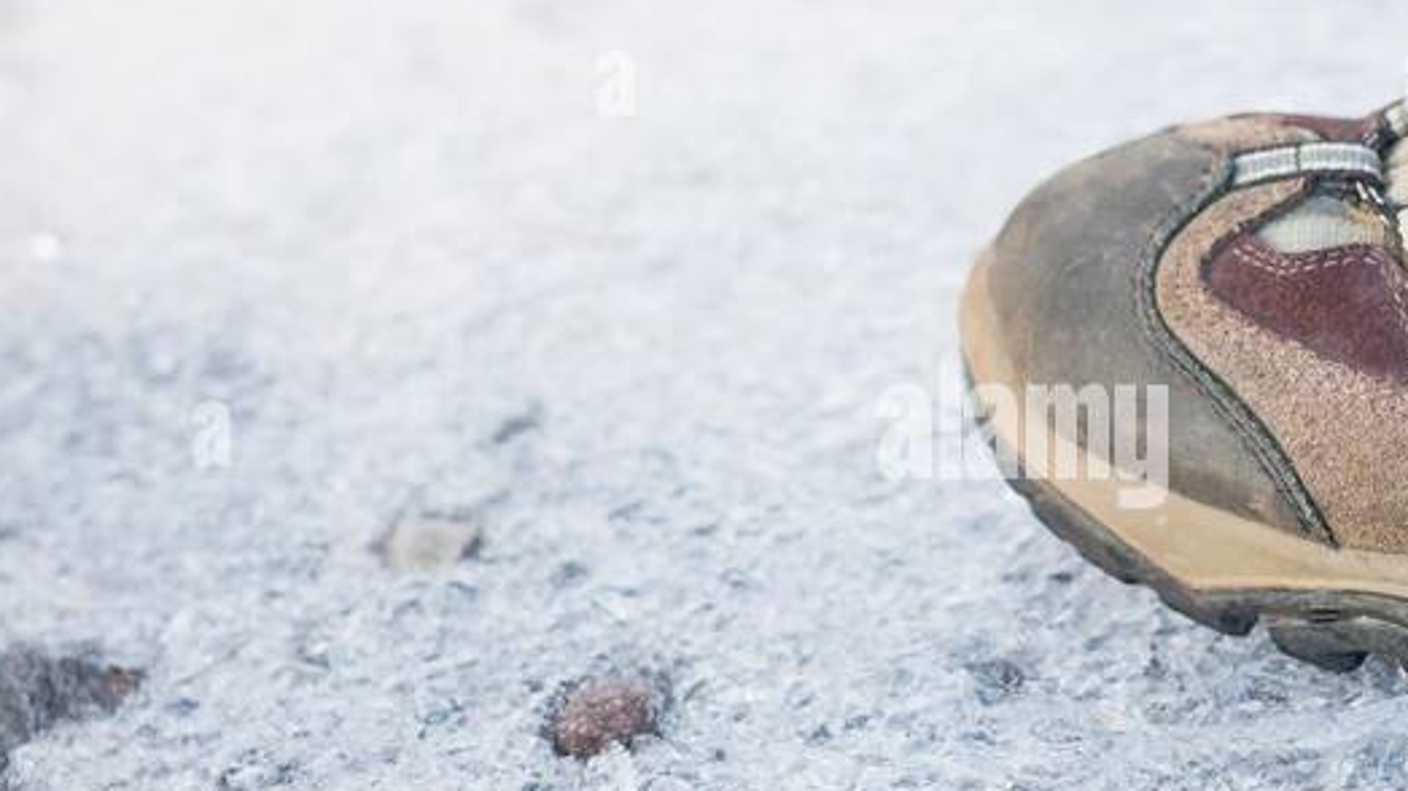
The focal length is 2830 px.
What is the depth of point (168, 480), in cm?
57.8
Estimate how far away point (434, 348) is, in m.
0.62
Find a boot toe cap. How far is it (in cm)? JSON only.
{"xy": [1118, 334], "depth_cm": 48.3}
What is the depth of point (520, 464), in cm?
57.3
